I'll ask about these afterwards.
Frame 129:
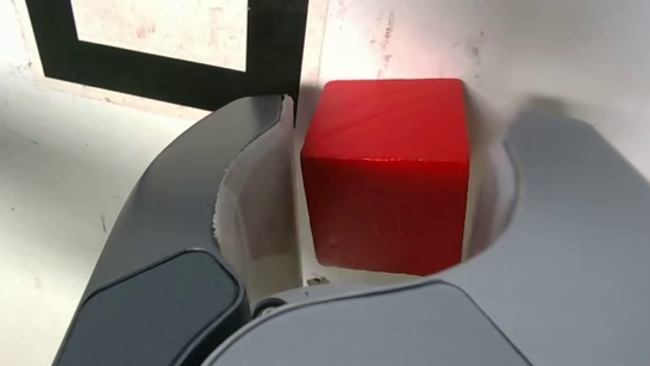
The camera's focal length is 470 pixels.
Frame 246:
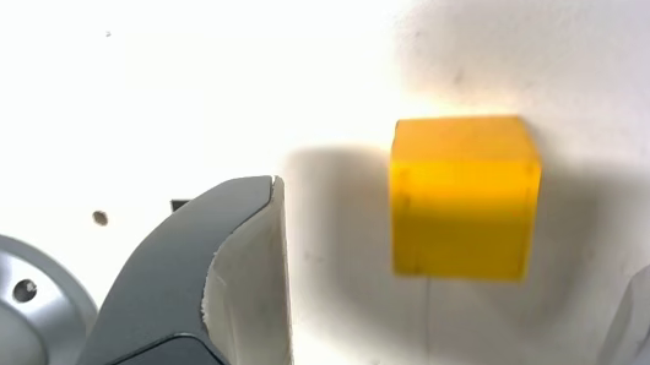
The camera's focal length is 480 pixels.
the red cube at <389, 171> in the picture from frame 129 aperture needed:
0.039 m
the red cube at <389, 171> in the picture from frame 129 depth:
0.110 m
